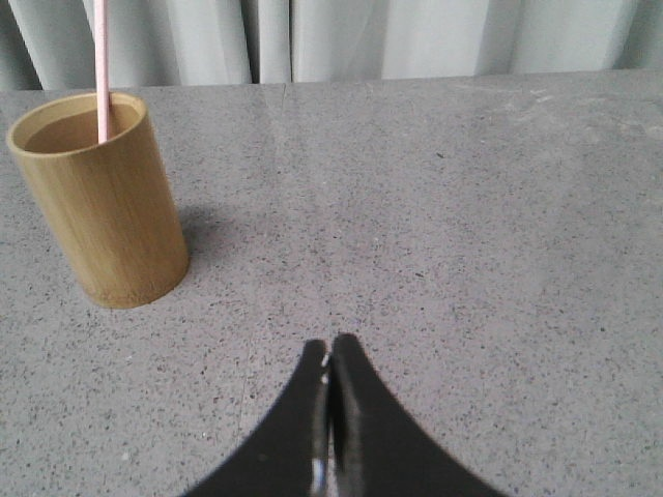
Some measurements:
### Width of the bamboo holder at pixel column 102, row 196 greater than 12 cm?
No

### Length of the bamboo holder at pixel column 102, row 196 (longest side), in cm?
I make the bamboo holder at pixel column 102, row 196 about 14.7 cm.

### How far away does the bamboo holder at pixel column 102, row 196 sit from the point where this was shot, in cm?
30.4 cm from the camera.

